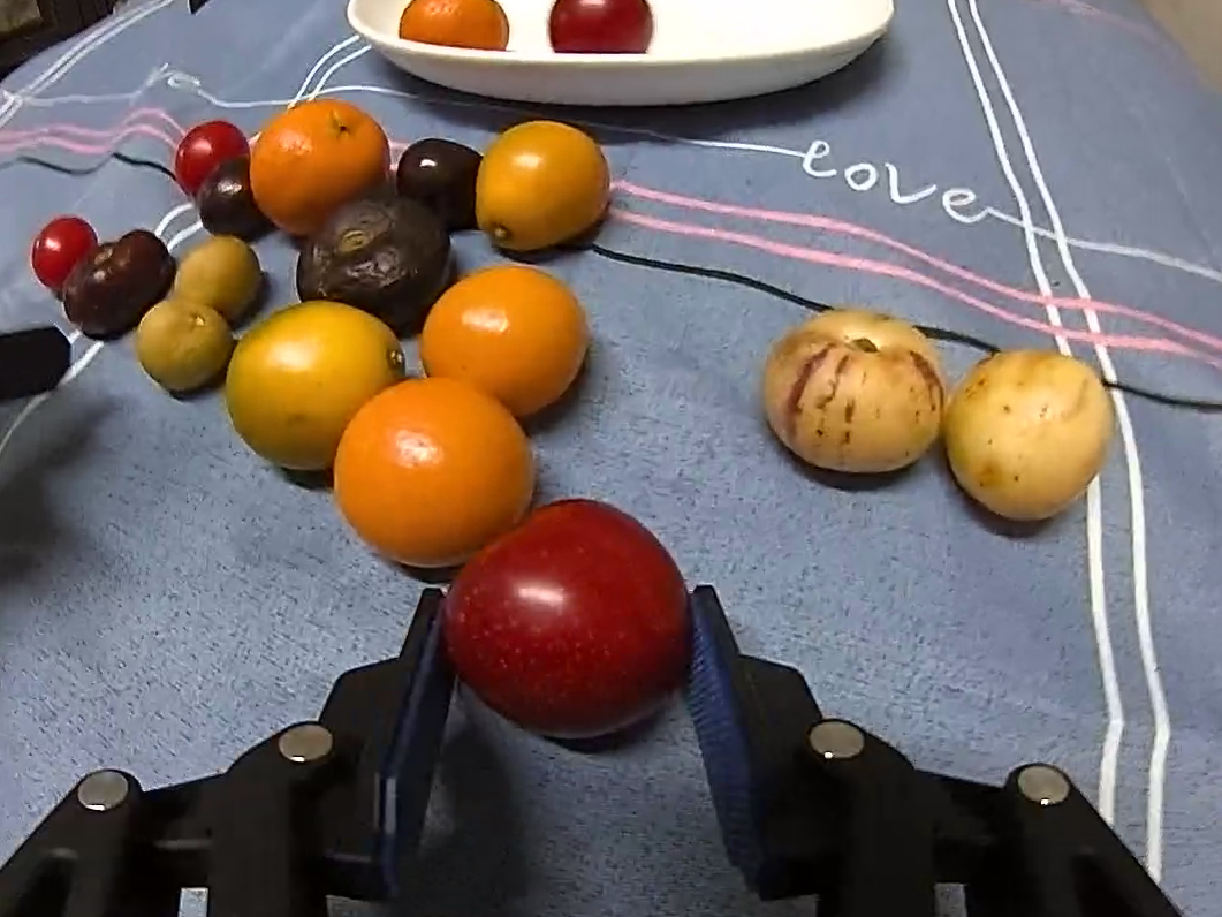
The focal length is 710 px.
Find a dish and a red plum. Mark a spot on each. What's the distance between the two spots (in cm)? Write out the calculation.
Dish: at (757, 58), depth: about 20.8 cm
Red plum: at (572, 616), depth: about 9.7 cm
Difference in the image plane: about 16.2 cm
Depth difference = 20.8 - 9.7 = 11.1 cm
Distance = sqrt(difference in the image plane^2 + depth difference^2) = sqrt(16.2^2 + 11.1^2) = 19.6 cm
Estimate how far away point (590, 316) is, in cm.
18.3
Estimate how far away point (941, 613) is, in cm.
12.8
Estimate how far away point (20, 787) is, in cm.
10.5
